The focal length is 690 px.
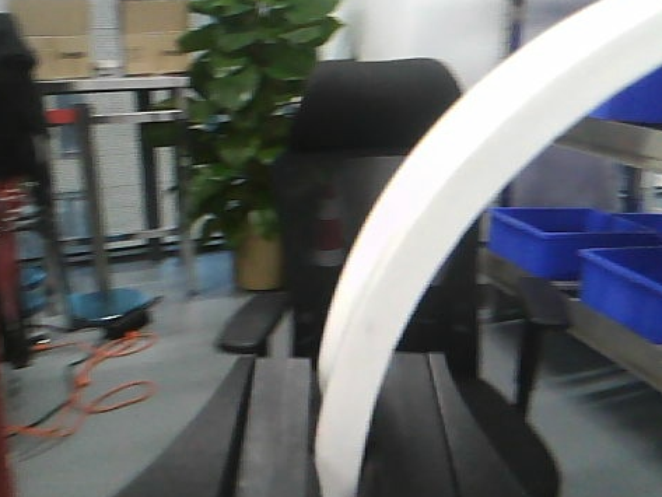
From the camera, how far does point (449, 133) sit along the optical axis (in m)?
0.089

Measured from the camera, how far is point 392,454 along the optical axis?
0.085 metres

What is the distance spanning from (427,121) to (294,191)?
363mm

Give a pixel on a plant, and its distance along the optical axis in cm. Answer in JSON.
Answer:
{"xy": [247, 83], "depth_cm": 255.7}

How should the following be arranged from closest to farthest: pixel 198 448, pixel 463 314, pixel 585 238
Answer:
pixel 198 448
pixel 463 314
pixel 585 238

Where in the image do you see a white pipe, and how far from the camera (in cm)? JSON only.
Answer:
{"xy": [483, 137], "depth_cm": 8.1}

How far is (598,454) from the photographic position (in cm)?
199.3

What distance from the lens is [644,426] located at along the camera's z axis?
214.2 centimetres

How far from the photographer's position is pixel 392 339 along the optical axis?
0.282 ft

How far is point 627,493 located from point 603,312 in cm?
46.0

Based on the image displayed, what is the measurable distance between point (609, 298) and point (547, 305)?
2.128 ft

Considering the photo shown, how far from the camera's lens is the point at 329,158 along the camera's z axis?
5.371 feet

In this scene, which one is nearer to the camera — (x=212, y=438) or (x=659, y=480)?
(x=212, y=438)

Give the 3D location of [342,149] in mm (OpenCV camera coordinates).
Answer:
(27, -242, 1665)

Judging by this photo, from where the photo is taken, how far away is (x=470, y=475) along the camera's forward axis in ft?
0.262

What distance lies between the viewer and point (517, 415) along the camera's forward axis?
4.435 ft

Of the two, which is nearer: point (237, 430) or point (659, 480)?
point (237, 430)

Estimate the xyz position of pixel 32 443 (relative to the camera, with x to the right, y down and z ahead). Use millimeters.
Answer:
(-881, 573, 2094)

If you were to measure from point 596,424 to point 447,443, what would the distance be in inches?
88.80
